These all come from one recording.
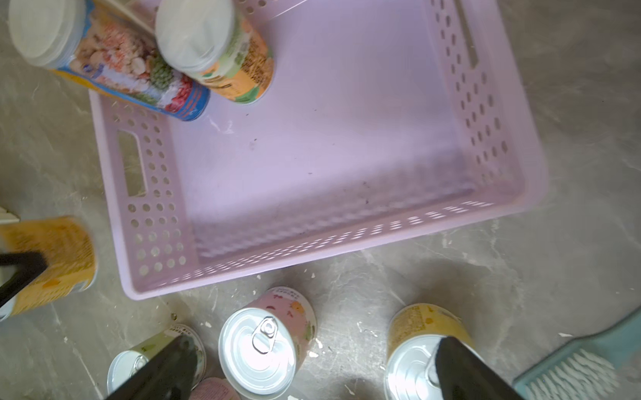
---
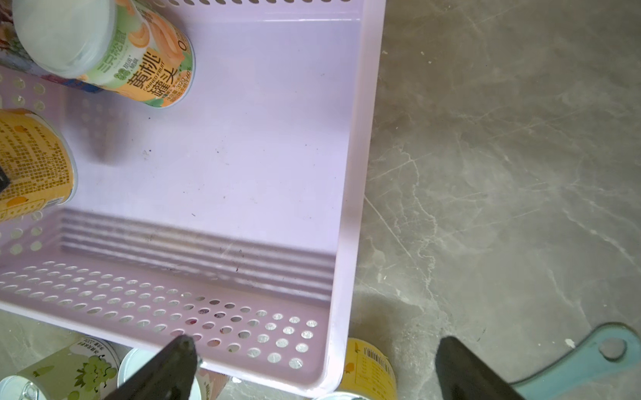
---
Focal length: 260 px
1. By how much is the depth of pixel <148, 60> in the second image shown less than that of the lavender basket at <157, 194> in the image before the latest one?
4.0 in
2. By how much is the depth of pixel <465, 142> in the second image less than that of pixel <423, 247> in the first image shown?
1.6 in
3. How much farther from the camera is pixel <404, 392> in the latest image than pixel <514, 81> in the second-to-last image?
2.5 in
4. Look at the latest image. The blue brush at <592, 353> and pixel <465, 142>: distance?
around 6.8 in
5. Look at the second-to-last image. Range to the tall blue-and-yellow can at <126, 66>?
around 8.7 in
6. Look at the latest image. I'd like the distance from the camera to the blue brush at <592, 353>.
around 7.9 in
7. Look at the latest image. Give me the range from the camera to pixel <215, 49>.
around 9.4 in
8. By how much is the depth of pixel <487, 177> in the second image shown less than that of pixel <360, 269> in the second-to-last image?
2.1 in
